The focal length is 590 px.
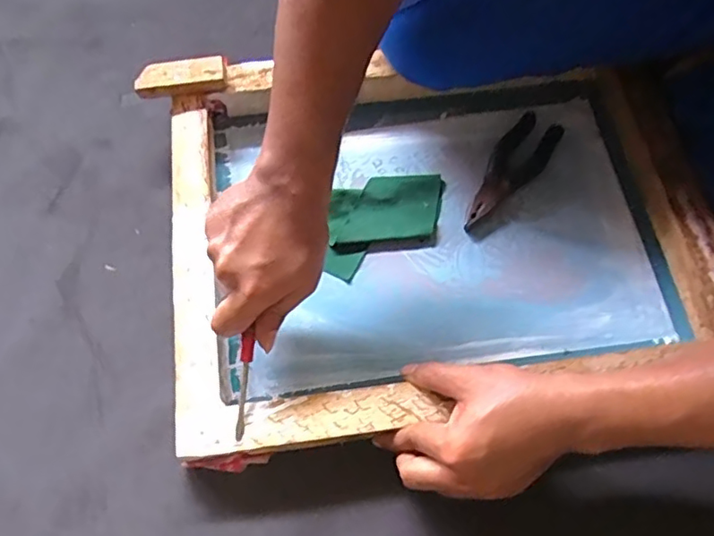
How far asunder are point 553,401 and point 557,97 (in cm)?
33.9

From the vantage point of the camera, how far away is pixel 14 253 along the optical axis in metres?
0.544

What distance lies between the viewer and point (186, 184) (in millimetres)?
539

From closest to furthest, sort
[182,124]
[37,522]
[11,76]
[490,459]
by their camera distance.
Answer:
[490,459] < [37,522] < [182,124] < [11,76]

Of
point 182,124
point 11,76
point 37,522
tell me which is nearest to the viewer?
point 37,522

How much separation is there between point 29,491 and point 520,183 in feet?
1.635

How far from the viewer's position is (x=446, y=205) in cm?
56.7

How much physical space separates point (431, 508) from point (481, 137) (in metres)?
0.353

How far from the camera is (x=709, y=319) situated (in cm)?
47.8

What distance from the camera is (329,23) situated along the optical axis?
40.2cm

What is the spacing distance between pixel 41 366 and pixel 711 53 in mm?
654

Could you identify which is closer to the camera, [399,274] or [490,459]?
[490,459]

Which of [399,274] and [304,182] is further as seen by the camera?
[399,274]

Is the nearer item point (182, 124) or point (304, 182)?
point (304, 182)

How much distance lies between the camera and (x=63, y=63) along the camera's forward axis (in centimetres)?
63.3

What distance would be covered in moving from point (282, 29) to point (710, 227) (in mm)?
394

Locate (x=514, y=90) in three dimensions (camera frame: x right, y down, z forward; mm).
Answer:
(159, -179, 601)

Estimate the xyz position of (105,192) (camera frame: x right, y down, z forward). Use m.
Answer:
(-0.240, -0.072, 0.569)

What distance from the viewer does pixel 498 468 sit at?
407mm

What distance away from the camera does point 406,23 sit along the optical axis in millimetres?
483

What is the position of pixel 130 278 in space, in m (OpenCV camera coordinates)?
(-0.208, 0.010, 0.545)

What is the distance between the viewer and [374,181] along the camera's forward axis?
57.2cm

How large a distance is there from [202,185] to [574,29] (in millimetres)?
345
